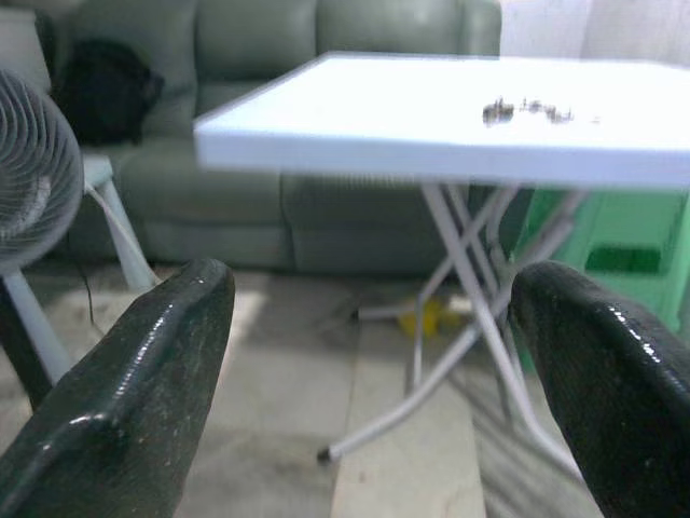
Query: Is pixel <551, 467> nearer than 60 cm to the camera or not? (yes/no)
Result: No.
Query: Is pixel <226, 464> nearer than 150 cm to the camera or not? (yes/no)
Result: Yes.
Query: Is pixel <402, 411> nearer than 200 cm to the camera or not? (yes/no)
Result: Yes.
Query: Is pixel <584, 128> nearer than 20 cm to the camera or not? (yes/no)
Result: No.
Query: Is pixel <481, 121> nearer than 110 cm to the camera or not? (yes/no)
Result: Yes.
